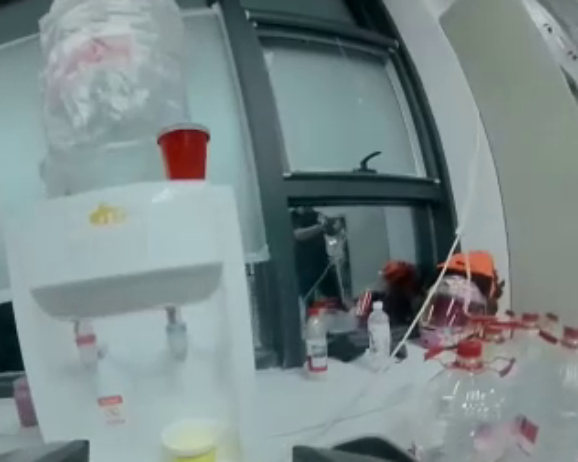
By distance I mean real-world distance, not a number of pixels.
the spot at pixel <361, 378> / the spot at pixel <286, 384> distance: 24.8 cm
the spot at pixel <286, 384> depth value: 83.3 cm
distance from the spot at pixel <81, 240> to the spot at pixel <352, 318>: 121.9 cm
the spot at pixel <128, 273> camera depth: 27.7 cm
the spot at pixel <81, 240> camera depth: 26.0 cm
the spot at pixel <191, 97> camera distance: 110.4 cm
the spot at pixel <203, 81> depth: 114.6 cm
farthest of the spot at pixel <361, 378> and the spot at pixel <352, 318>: The spot at pixel <352, 318>
